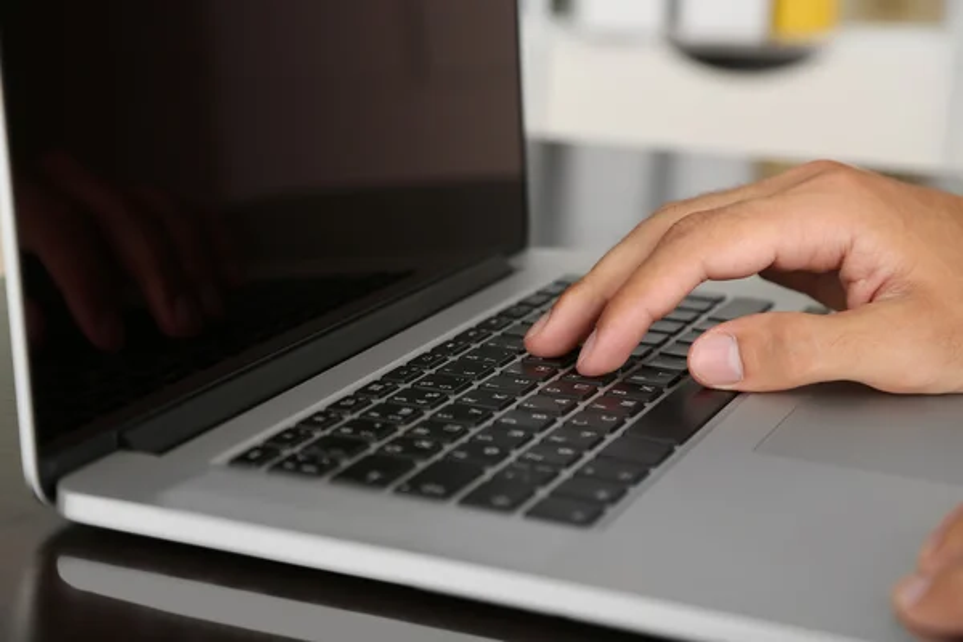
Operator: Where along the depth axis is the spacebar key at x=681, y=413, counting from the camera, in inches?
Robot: 26.1 inches.
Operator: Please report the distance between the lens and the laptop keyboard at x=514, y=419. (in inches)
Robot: 25.5 inches.
